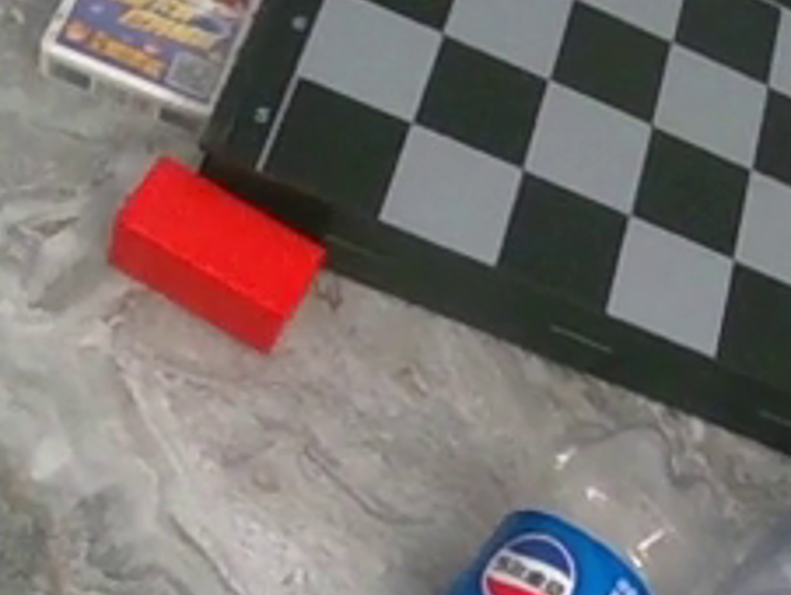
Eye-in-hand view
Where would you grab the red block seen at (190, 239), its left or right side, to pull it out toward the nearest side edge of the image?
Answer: Left
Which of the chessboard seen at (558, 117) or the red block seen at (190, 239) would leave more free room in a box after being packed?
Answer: The red block
